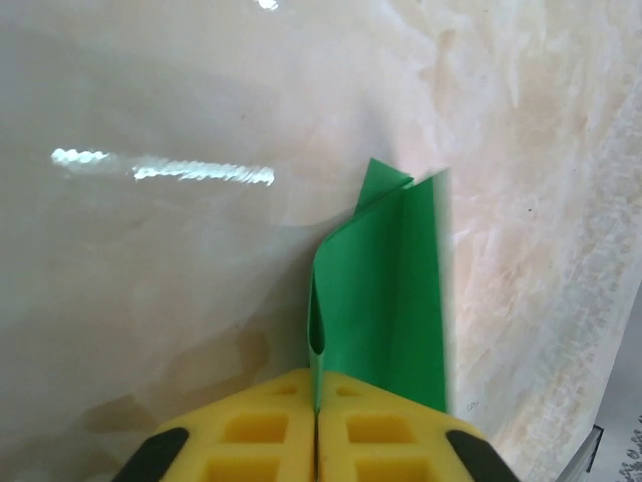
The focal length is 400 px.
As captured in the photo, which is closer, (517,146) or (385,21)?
(385,21)

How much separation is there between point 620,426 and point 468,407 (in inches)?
23.64

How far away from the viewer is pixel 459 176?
0.133 metres

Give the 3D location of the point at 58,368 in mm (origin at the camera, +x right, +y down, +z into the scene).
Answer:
(-42, 20, 64)

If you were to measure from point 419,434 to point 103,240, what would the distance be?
6.0 cm

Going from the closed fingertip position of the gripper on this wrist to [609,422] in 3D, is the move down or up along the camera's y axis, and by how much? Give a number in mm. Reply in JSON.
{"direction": "down", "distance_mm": 244}

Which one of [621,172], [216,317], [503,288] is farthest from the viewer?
[621,172]

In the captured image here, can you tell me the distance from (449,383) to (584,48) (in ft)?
0.530

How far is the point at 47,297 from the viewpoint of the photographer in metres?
0.060

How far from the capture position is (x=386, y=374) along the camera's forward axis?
0.131 metres

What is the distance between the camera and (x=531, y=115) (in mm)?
158

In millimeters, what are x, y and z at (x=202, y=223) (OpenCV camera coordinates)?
(-21, -4, 75)

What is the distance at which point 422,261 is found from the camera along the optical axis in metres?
0.121

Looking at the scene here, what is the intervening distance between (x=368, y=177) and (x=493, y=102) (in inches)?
2.59

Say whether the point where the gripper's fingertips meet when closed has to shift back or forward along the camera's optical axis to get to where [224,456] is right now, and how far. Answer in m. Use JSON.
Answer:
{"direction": "back", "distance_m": 0.035}

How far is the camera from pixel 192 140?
69mm

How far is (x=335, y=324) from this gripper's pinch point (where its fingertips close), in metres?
0.019

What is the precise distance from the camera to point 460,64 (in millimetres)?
117

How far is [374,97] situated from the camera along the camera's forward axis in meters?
0.096

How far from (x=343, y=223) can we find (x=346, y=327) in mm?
31

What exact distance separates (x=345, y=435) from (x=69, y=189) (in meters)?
0.057

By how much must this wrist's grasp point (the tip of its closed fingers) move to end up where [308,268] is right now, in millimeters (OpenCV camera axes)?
(-2, -28, 3)

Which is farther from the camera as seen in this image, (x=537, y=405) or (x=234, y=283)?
(x=537, y=405)

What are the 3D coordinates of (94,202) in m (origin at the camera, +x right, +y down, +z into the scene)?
(-0.034, -0.007, 0.061)

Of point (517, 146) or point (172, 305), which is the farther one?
point (517, 146)

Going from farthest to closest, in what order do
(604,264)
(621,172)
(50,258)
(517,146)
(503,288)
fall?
(604,264)
(621,172)
(503,288)
(517,146)
(50,258)

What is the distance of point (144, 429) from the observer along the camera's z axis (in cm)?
7.8
